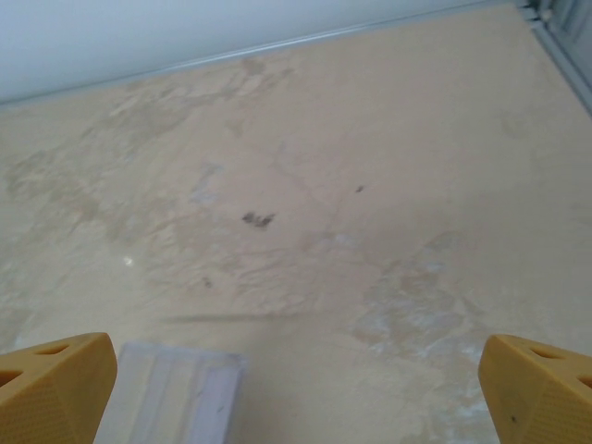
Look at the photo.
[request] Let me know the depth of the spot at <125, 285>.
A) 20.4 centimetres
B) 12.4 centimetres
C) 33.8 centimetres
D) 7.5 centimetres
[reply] C
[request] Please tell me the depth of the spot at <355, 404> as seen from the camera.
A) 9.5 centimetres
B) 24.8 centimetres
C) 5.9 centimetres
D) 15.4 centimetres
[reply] B
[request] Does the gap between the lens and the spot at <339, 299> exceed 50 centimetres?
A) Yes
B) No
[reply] B
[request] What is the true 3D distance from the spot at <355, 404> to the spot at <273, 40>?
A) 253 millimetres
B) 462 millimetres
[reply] B
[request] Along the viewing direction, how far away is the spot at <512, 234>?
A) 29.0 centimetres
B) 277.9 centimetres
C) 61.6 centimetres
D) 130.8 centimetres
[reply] A
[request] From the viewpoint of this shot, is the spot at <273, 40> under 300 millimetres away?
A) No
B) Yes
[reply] A
